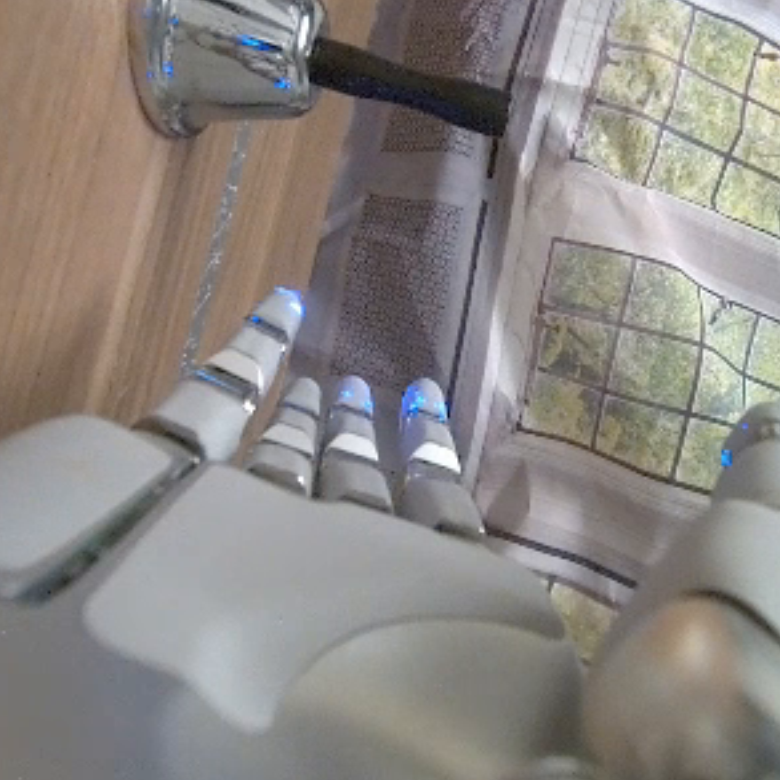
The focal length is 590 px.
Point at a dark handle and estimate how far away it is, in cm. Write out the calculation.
Pixel: (344, 67)
Opposite edges: (309, 58), (506, 116)
Span in the image = √((506 - 309)² + (116 - 58)²) = 205 px
Physical span ≈ 7.3 cm
Depth = focal length × physical span / span in the image = 590 × 7.3 / 205 = 21.0 cm
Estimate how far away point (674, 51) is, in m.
0.514
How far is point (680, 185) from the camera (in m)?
0.520
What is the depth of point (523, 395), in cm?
54.5
